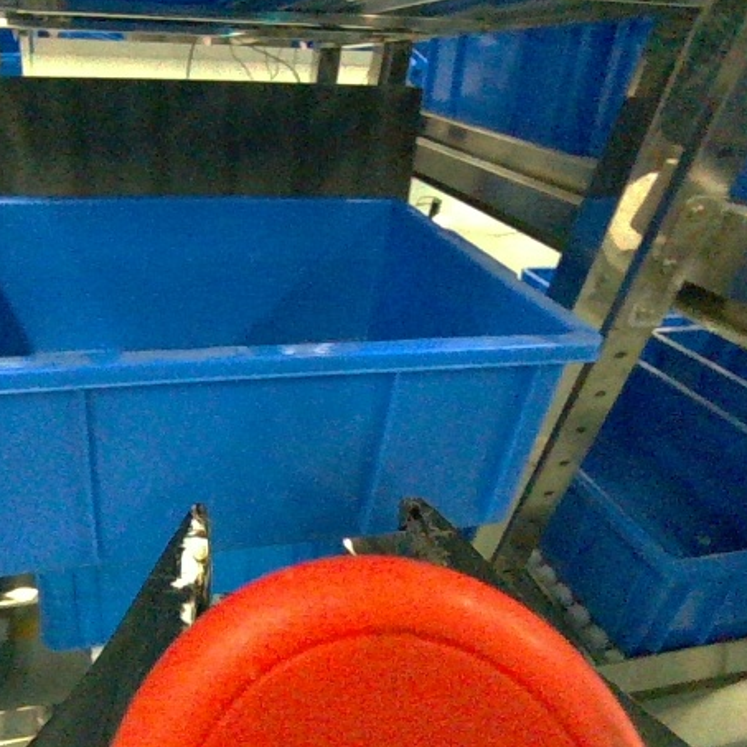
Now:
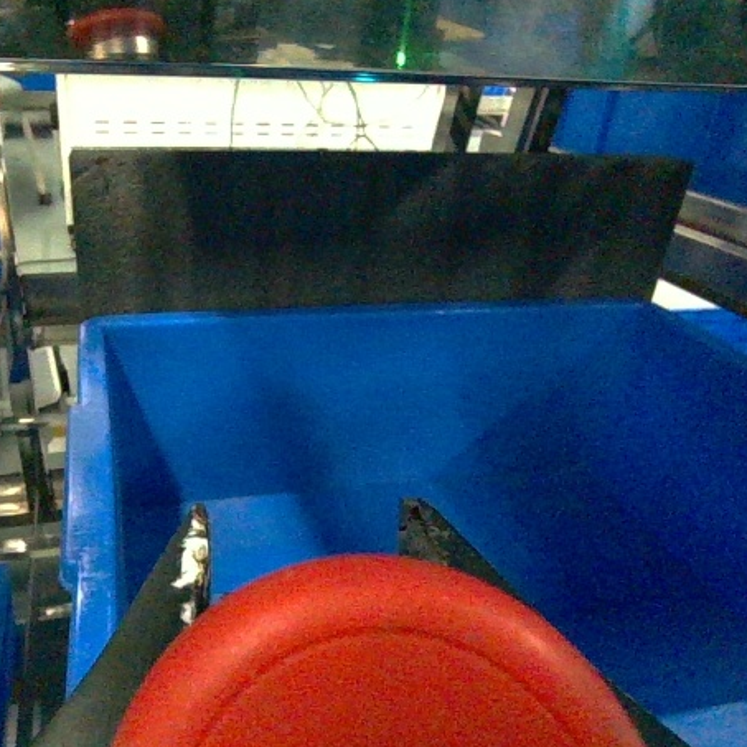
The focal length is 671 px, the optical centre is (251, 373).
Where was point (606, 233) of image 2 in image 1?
[360, 143]
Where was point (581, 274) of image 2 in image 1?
[345, 176]
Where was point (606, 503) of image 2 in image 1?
hidden
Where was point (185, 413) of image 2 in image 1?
[29, 277]
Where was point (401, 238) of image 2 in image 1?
[189, 142]
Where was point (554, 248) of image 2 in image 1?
[318, 154]
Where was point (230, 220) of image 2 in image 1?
[51, 125]
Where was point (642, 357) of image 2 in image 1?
[395, 241]
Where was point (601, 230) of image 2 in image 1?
[355, 140]
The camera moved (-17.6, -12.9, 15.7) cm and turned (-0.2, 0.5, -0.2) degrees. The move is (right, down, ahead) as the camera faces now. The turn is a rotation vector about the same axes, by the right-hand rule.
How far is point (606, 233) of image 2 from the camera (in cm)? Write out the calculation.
In image 1: (360, 143)
Lens distortion: small
Corrected for the turn = (360, 143) rotated by (0.2, -0.5, 0.2) degrees = (355, 141)
Shift in x = 355 − 606 = -251 px
Pixels from centre = 355 − 251 = 104 px
Depth = (focal length × move right − pixels from centre × move ahead) ÷ shift = (671 × (-17.6) − 104 × 15.7) ÷ (-251) = (-11809.6 − 1632.8) ÷ (-251) = -13442.4 ÷ (-251) = 53.6 cm
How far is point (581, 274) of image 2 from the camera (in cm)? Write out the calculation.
In image 1: (345, 176)
Lens distortion: small
Corrected for the turn = (345, 176) rotated by (0.2, -0.5, 0.2) degrees = (340, 174)
Shift in x = 340 − 581 = -241 px
Pixels from centre = 340 − 251 = 89 px
Depth = (focal length × move right − pixels from centre × move ahead) ÷ shift = (671 × (-17.6) − 89 × 15.7) ÷ (-241) = (-11809.6 − 1397.3) ÷ (-241) = -13206.9 ÷ (-241) = 54.8 cm
